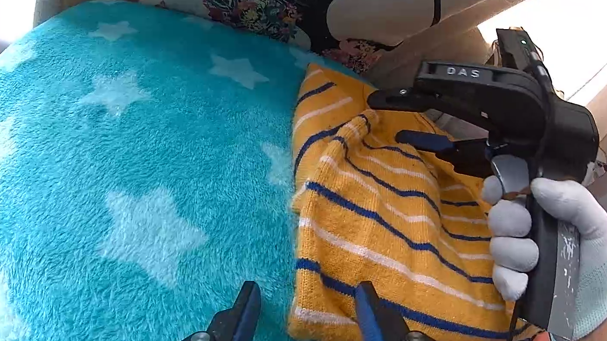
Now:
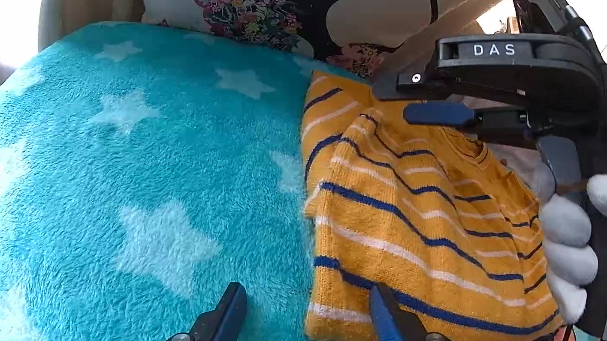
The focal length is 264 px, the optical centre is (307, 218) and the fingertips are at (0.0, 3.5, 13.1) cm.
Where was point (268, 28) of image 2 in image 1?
[267, 16]
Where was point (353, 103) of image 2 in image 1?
[347, 98]
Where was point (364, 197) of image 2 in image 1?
[348, 202]
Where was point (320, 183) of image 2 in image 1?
[306, 182]
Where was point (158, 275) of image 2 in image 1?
[143, 263]
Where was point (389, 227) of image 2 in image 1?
[370, 233]
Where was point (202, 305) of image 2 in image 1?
[186, 296]
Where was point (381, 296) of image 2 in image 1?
[366, 297]
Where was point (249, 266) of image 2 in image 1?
[235, 258]
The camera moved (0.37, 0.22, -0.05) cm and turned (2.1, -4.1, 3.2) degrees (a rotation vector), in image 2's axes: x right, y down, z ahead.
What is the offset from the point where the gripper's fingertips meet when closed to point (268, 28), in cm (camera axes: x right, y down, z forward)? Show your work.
Match in image 1: (267, 16)
Lens distortion: too large to triangulate
Depth ≈ 23.2 cm
Right of the camera ≈ -4.3 cm
Down from the camera ≈ -21.0 cm
From the fingertips = (right, down, depth) - fingertips = (-4.3, -21.0, 23.2) - (0.0, 3.5, 13.1) = (-4.3, -24.5, 10.1) cm
Between the fingers? no
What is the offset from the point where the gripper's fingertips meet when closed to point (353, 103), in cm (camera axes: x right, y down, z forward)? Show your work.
Match in image 1: (347, 98)
Lens distortion: small
With the camera's turn undone = (347, 98) rotated by (-2.1, 4.1, -3.2) degrees = (359, 106)
Parallax in x = 359 - 353 = 6 px, too small to triangulate
Depth ≈ 22.0 cm
Right of the camera ≈ 4.1 cm
Down from the camera ≈ -10.5 cm
From the fingertips = (right, down, depth) - fingertips = (4.1, -10.5, 22.0) - (0.0, 3.5, 13.1) = (4.1, -14.0, 8.9) cm
Between the fingers? no
